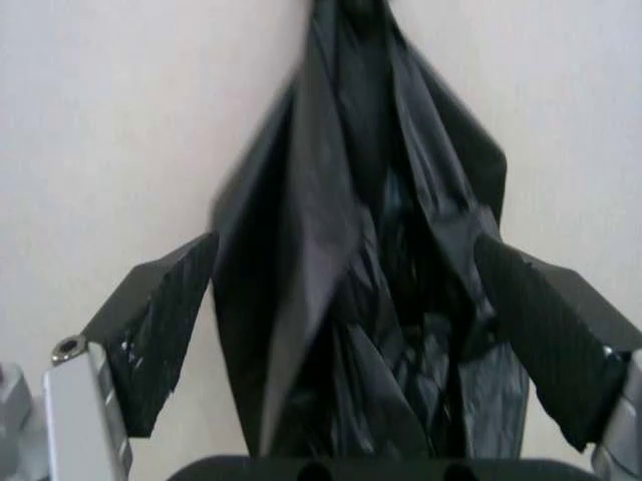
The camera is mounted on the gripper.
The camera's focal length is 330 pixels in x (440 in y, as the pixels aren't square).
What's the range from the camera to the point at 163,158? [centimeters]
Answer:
About 26.1 centimetres
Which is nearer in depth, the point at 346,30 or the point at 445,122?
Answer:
The point at 346,30
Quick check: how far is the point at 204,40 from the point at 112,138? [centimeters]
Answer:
About 9.1 centimetres
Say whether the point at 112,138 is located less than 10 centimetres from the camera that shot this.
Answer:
Nope
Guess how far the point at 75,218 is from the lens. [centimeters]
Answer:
About 26.1 centimetres
